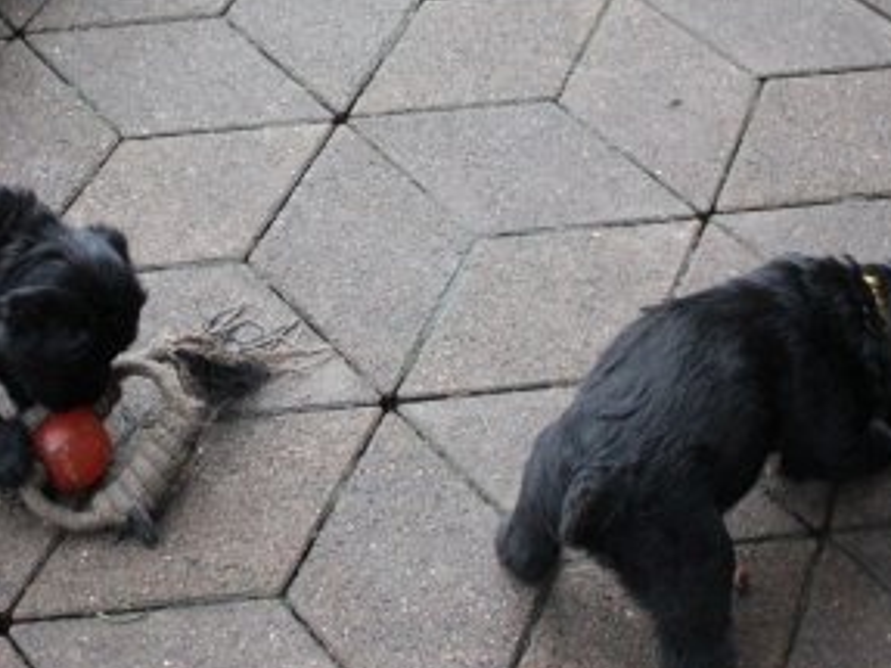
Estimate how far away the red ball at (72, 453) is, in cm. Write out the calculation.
Opposite edges: (76, 408), (76, 500)
Real size ~ 14.5 cm
Apparent size = 500 - 408 = 92 px
Focal length ~ 1850 px
Distance = focal length * real size / apparent size = 1850 * 14.5 / 92 = 291.6 cm
